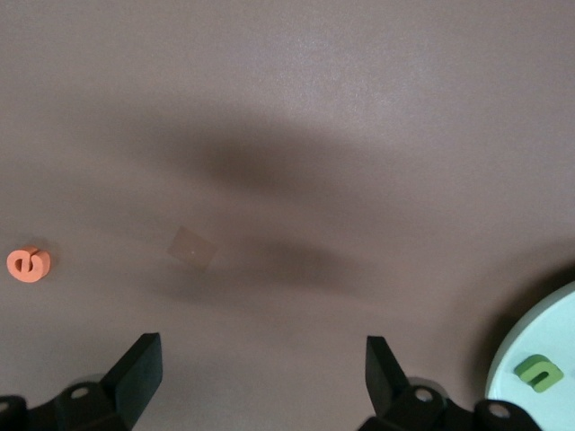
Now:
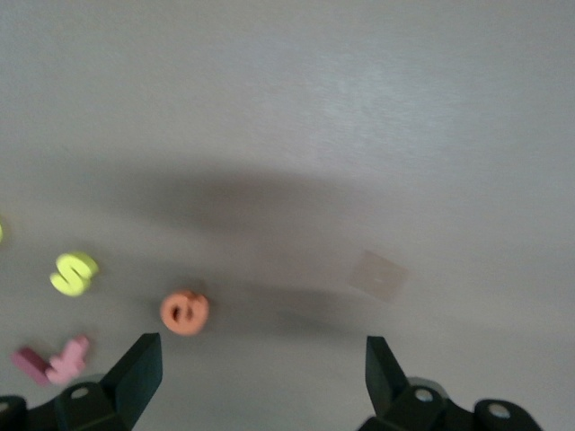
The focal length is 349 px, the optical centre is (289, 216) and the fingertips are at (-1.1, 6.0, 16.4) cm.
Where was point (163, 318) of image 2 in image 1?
[8, 267]
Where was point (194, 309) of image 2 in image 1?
[34, 263]
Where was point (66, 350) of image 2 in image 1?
out of view
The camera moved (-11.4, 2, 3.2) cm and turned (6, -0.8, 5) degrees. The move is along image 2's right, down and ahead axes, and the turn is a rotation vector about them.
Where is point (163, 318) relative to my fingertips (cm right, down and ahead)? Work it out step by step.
Same point in image 1: (8, 267)
Lens distortion: small
With the camera's turn undone = (8, 267) rotated by (-6, 0.8, -5) degrees = (16, 329)
Disparity in x = 16 − 163 = -147 px
Pixels from centre = 16 − 289 = -273 px
Depth = (focal length × move right − pixels from centre × move ahead) / disparity = (349 × (-11.4) − (-273) × 3.2) / (-147) = (-3978.6 − (-873.6)) / (-147) = -3105 / (-147) = 21.1 cm
Right of the camera = (x − centre x) × depth / focal length = (163 − 289) × 21.1 / 349 = -7.6 cm
Down from the camera = (y − centre y) × depth / focal length = (318 − 216) × 21.1 / 349 = 6.2 cm
From the fingertips = (right, down, depth) − fingertips = (-7.6, 6.2, 21.1) − (-1.1, 6.0, 16.4) = (-6.5, 0.2, 4.7) cm
Would closing now pinch that exact spot? no
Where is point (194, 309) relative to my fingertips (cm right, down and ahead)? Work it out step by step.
Same point in image 1: (34, 263)
Lens distortion: small
With the camera's turn undone = (34, 263) rotated by (-6, 0.8, -5) degrees = (42, 323)
Disparity in x = 42 − 194 = -152 px
Pixels from centre = 42 − 289 = -247 px
Depth = (focal length × move right − pixels from centre × move ahead) / disparity = (349 × (-11.4) − (-247) × 3.2) / (-152) = (-3978.6 − (-790.4)) / (-152) = -3188.2 / (-152) = 21.0 cm
Right of the camera = (x − centre x) × depth / focal length = (194 − 289) × 21.0 / 349 = -5.7 cm
Down from the camera = (y − centre y) × depth / focal length = (309 − 216) × 21.0 / 349 = 5.6 cm
From the fingertips = (right, down, depth) − fingertips = (-5.7, 5.6, 21.0) − (-1.1, 6.0, 16.4) = (-4.6, -0.4, 4.6) cm
Would closing now pinch that exact spot? no
